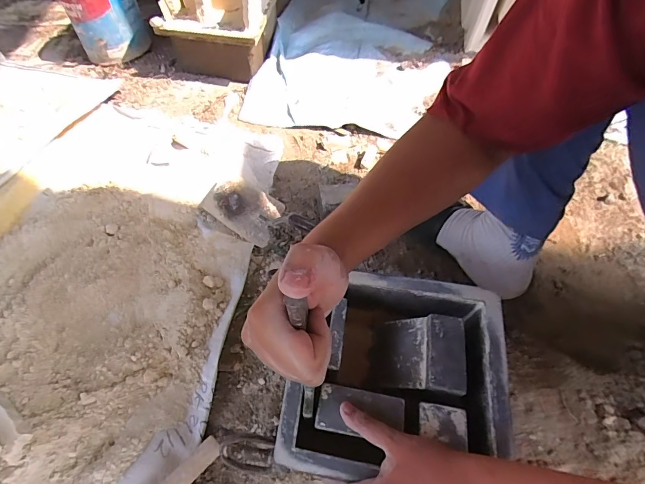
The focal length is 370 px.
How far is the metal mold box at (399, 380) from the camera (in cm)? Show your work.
Opposite edges: (280, 412), (511, 410)
Actual size ≈ 28.8 cm
Size in pixels = √((511 - 280)² + (412 - 410)²) = 231 px
Depth = focal length × actual size / size in pixels = 370 × 28.8 / 231 = 46.1 cm
